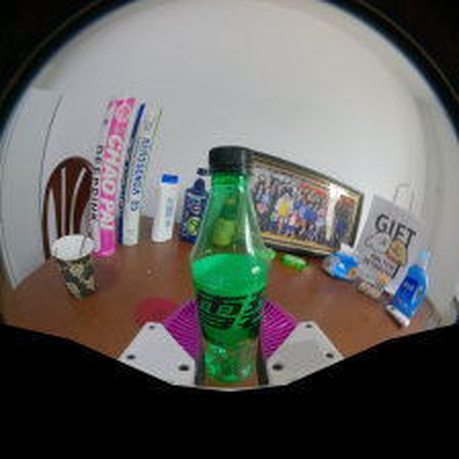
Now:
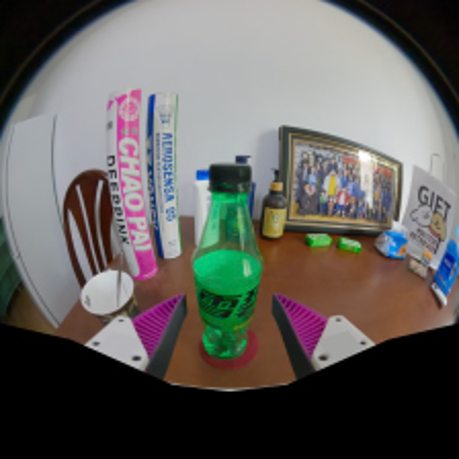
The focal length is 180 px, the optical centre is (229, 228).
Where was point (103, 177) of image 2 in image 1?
[86, 166]
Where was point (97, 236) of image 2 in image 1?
[69, 220]
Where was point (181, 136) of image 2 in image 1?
[157, 143]
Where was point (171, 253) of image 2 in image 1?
[128, 239]
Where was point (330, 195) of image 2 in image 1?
[281, 216]
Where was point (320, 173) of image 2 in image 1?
[274, 194]
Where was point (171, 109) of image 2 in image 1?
[153, 119]
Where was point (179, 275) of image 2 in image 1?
[131, 258]
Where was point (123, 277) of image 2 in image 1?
[87, 241]
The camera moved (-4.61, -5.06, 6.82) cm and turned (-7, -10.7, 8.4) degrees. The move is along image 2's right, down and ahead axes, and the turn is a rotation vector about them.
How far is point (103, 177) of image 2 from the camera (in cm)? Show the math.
Match in image 1: (86, 166)
Lens distortion: too large to triangulate
Depth ≈ 53.3 cm
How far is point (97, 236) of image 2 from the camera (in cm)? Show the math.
Match in image 1: (69, 220)
Lens distortion: too large to triangulate
Depth ≈ 60.3 cm
